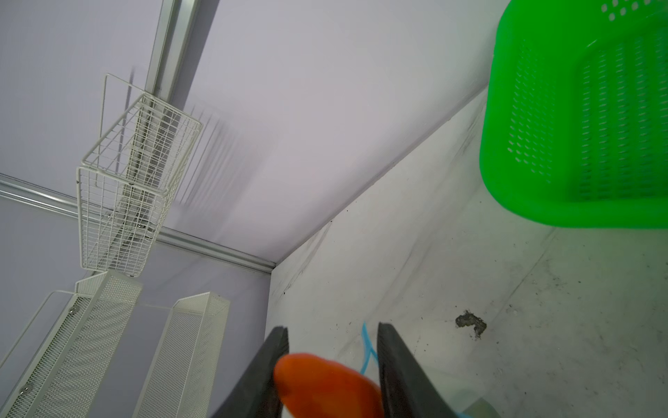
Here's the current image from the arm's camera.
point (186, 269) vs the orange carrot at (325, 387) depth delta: 55.7 cm
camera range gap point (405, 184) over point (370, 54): 7.2 cm
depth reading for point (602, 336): 18.5 cm
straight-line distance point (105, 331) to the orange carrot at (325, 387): 49.3 cm
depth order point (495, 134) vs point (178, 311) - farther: point (178, 311)
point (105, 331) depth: 37.7 cm
